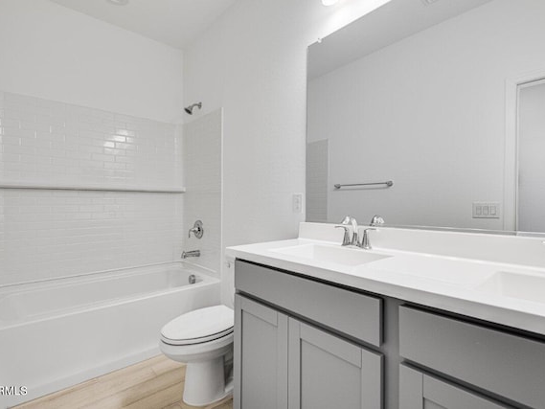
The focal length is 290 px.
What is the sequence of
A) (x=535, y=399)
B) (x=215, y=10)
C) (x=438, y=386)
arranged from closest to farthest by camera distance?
(x=535, y=399) → (x=438, y=386) → (x=215, y=10)

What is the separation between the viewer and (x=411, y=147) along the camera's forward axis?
1.35 meters

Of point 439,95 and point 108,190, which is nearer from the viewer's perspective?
point 439,95

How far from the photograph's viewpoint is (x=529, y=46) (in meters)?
1.05

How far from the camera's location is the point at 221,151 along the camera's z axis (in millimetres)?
2407

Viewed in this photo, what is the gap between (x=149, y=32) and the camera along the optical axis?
103 inches

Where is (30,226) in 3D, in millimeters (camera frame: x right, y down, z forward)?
(-1795, 164, 2133)

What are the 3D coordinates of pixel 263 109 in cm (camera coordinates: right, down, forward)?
(-6, -65, 201)

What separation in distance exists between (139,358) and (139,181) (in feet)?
4.89

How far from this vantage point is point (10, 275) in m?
2.05

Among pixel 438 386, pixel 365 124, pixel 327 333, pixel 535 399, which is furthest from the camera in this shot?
pixel 365 124

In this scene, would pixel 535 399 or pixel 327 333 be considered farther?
pixel 327 333

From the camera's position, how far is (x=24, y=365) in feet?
5.22

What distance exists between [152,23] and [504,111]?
8.58 ft

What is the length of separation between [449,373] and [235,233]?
1.74m

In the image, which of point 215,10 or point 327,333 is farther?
point 215,10

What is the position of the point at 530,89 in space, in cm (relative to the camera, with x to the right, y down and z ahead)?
(89, -40, 105)

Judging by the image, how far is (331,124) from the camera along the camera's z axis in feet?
5.47

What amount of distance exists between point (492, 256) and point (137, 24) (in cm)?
297

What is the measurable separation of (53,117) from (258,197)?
5.72 ft

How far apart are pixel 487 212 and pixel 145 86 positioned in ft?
9.19

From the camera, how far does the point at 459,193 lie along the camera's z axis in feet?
3.95

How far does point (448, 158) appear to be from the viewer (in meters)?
1.23
